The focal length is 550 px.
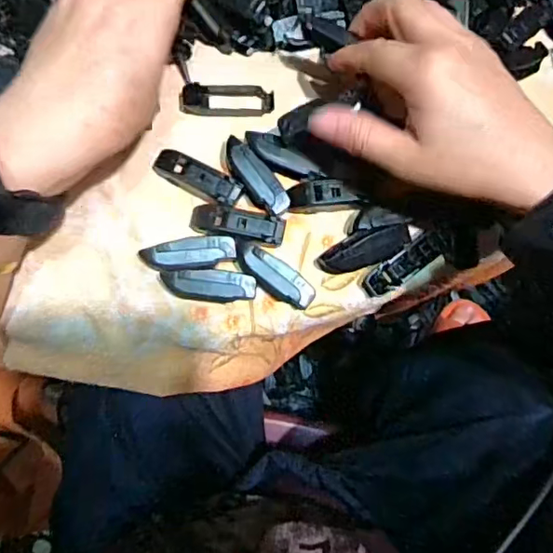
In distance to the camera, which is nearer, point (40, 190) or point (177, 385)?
point (40, 190)

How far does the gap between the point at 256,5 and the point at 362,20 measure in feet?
0.216

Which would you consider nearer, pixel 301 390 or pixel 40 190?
pixel 40 190

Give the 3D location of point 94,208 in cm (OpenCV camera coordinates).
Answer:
(-10.9, -4.1, 32.8)

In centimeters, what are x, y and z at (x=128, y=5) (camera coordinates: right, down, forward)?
(-7.1, -13.1, 26.6)

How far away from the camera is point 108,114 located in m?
0.262

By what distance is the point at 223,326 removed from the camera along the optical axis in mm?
330

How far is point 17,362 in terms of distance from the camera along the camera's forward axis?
0.342 m

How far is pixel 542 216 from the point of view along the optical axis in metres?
0.233

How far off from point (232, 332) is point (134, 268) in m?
0.069

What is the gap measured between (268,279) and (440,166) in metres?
0.114

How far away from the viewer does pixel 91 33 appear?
260 millimetres

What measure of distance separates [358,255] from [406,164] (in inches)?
2.66

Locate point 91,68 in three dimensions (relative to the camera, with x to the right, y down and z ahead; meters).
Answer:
(-0.086, -0.097, 0.257)

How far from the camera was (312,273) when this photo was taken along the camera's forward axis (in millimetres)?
341

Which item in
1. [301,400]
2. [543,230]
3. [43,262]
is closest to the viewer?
[543,230]

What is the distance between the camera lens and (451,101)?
0.859 feet

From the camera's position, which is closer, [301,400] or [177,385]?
[177,385]

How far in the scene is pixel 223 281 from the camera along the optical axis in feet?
1.050

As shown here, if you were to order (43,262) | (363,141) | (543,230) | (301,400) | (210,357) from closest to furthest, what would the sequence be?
1. (543,230)
2. (363,141)
3. (43,262)
4. (210,357)
5. (301,400)

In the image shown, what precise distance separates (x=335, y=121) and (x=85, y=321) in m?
0.183

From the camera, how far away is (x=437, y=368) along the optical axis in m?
0.482

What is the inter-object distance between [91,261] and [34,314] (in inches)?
1.78
